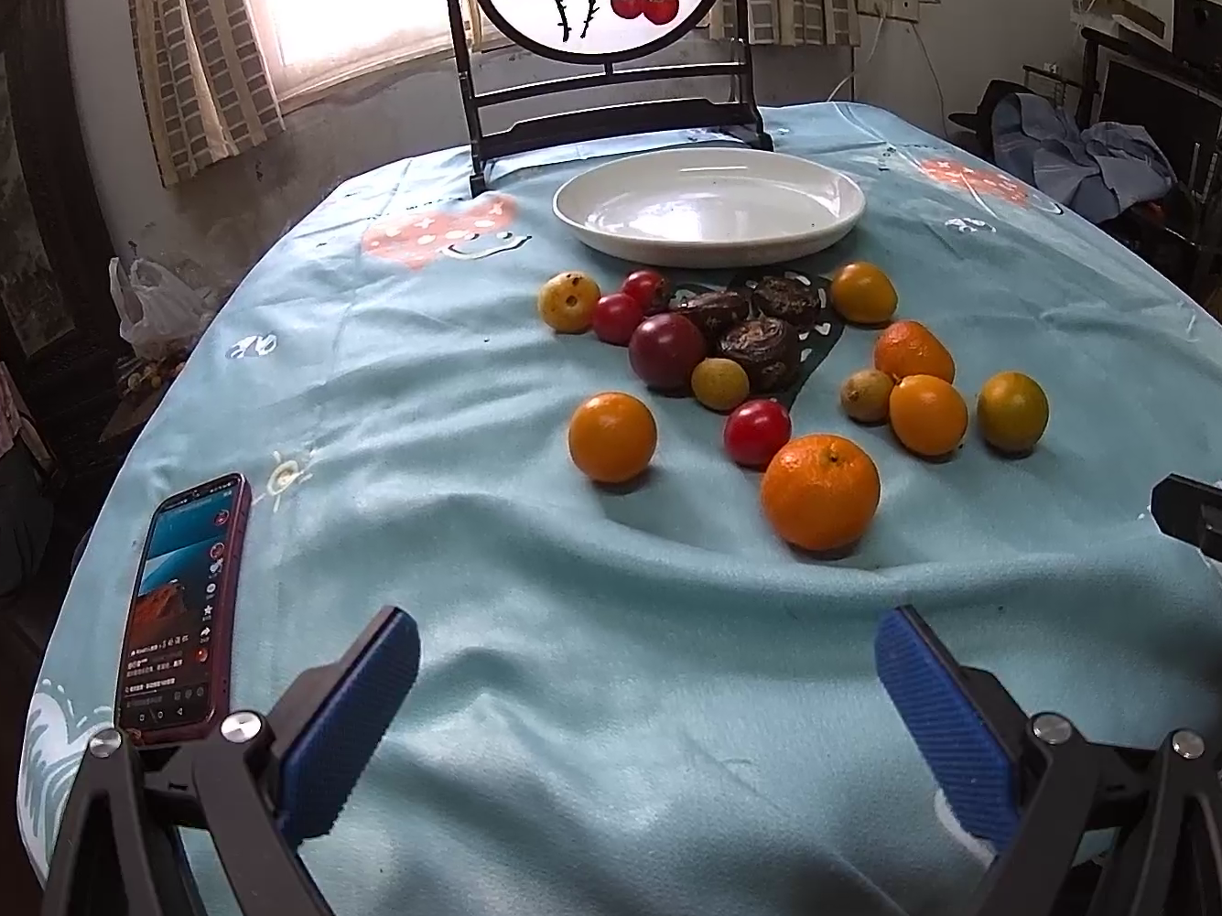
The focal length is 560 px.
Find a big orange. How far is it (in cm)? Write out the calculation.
Pixel: (820, 485)
Opposite edges: (798, 546), (842, 437)
Apparent size = √((842 - 798)² + (546 - 437)²) = 118 px
Physical size ≈ 4.4 cm
Distance = focal length · physical size / apparent size = 560 · 4.4 / 118 = 20.9 cm
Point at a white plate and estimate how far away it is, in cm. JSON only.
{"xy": [703, 204], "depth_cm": 46.7}
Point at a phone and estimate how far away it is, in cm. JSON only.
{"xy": [179, 618], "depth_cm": 19.4}
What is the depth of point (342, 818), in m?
0.135
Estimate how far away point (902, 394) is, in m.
0.234
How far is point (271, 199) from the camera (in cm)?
105.9
